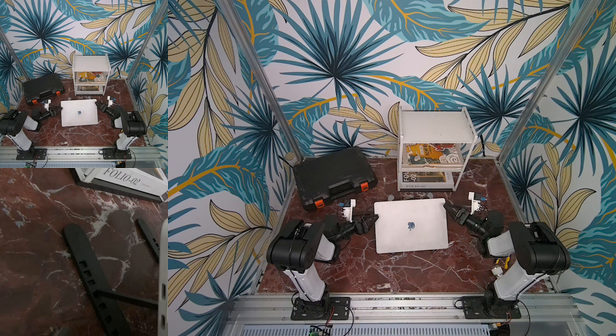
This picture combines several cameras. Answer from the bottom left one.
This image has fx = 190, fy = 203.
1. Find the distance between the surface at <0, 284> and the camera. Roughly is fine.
17 cm.
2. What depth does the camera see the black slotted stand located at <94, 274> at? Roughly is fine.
22 cm.
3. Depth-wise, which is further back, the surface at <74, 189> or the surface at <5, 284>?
The surface at <74, 189>.
